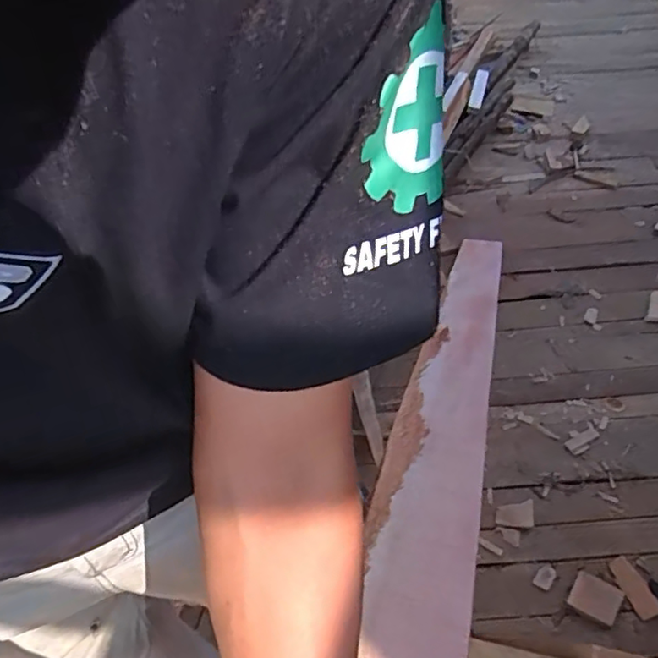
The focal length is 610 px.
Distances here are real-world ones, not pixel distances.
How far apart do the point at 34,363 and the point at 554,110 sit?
9.007ft

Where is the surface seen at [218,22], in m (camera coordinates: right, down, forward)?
(-0.031, -0.086, 0.178)

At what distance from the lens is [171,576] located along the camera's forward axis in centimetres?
50.6

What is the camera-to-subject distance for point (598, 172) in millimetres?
2208

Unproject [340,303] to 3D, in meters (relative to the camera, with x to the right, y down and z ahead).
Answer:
(0.005, -0.010, 0.246)

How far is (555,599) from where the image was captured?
1.11 m

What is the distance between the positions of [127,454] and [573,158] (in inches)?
91.70

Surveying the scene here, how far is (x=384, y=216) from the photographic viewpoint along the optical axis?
0.24 metres

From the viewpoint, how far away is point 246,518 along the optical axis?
28.6 centimetres

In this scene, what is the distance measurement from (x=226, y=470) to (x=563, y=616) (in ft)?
3.44

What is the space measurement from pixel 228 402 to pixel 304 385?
1.40 inches

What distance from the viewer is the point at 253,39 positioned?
17.7cm

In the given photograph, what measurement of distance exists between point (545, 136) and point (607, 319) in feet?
3.40

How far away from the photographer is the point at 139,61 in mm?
174

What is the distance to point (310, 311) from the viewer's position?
0.786ft

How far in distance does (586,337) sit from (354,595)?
4.803ft

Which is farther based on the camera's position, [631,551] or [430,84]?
[631,551]

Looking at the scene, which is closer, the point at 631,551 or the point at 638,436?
the point at 631,551

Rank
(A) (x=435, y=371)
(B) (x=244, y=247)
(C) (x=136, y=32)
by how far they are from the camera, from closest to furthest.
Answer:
(C) (x=136, y=32), (B) (x=244, y=247), (A) (x=435, y=371)

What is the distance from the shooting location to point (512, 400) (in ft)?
4.79

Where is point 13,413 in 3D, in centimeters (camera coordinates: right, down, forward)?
(-13.3, 3.6, 26.3)

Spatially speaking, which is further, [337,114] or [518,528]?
[518,528]

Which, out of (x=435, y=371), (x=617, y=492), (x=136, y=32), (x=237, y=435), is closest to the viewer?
(x=136, y=32)
